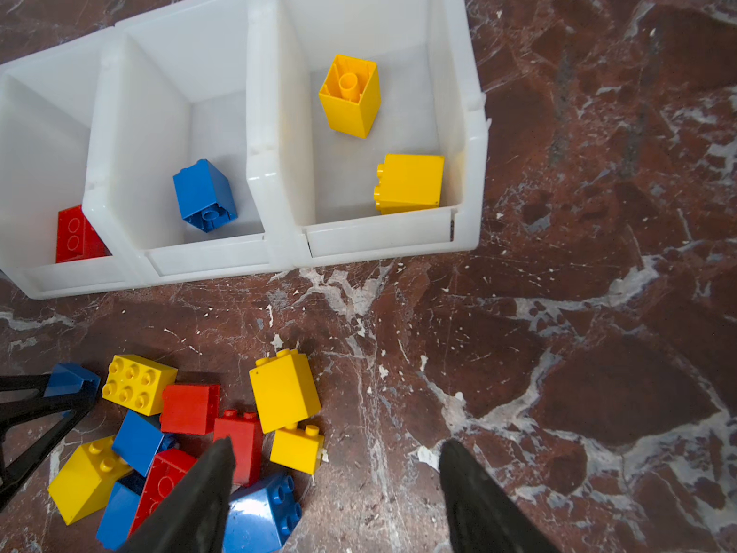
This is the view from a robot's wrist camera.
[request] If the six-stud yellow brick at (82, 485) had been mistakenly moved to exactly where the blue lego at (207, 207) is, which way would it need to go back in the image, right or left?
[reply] left
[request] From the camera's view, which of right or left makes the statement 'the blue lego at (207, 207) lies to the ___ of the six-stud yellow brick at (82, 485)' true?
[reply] right
